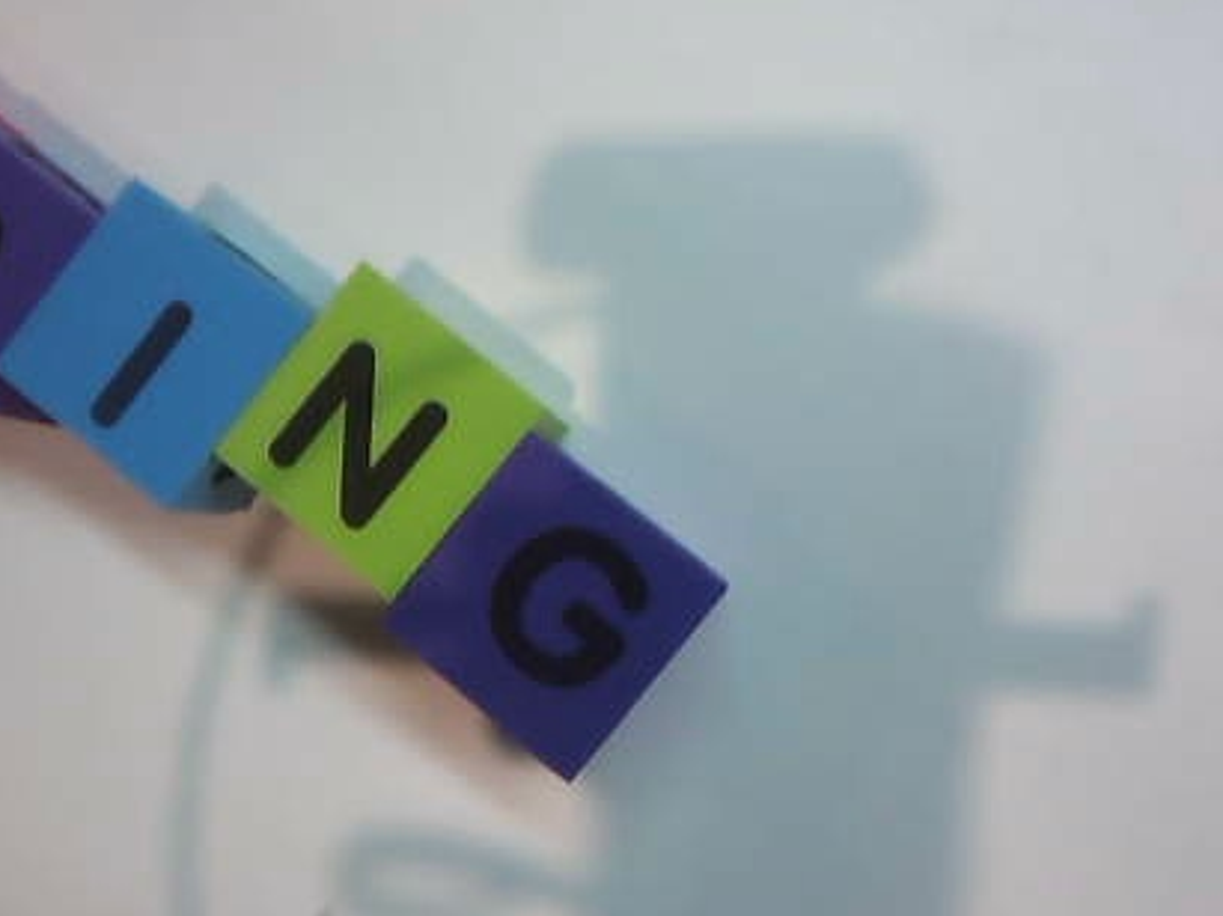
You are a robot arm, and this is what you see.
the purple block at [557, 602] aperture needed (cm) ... 5
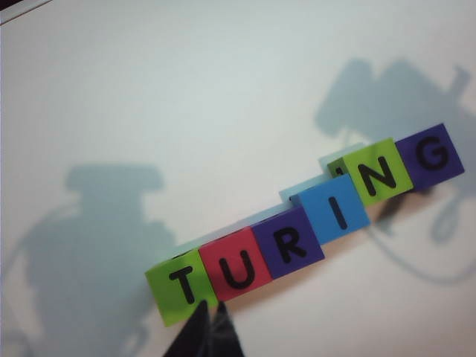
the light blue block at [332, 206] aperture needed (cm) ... 5
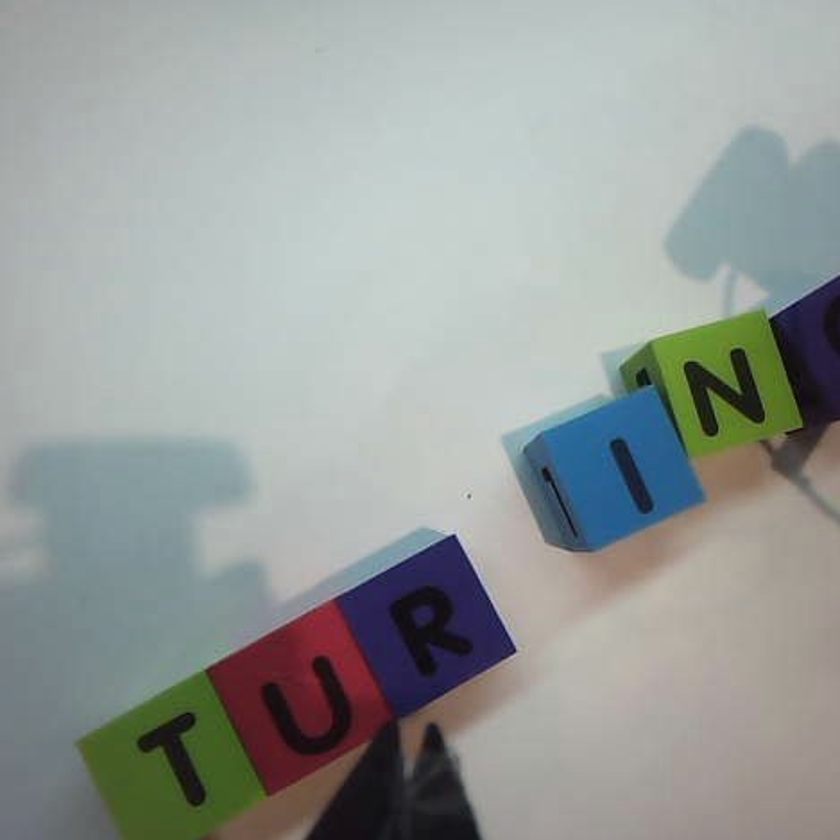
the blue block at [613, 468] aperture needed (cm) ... 6
